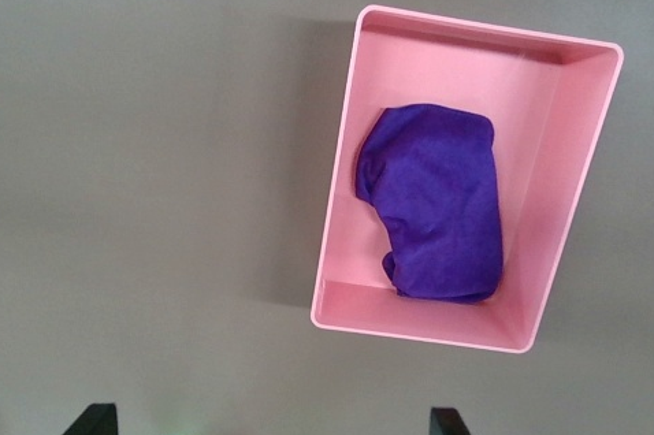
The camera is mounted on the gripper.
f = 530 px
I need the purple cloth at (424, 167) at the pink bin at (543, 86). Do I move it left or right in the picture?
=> right
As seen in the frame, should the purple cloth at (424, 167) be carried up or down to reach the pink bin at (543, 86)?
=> up
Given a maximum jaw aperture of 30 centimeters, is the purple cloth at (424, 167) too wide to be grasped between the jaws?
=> no
